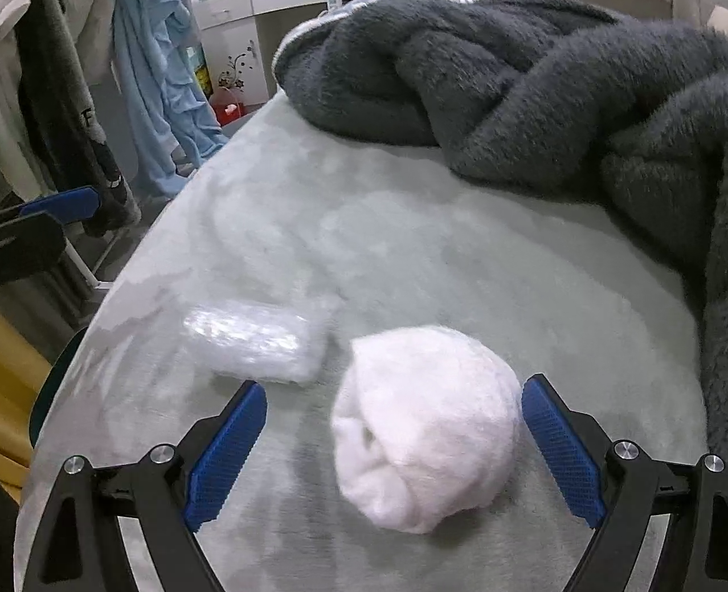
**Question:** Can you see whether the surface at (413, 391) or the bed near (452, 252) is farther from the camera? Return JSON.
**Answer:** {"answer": "bed near (452, 252)"}

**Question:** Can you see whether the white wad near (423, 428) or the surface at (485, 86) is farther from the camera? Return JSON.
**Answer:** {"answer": "surface at (485, 86)"}

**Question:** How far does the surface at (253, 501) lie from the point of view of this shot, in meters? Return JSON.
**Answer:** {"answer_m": 0.119}

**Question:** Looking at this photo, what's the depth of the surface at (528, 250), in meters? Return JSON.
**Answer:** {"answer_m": 0.192}

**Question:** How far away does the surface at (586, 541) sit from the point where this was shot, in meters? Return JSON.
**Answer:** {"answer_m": 0.090}

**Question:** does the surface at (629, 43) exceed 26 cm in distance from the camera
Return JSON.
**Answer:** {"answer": false}

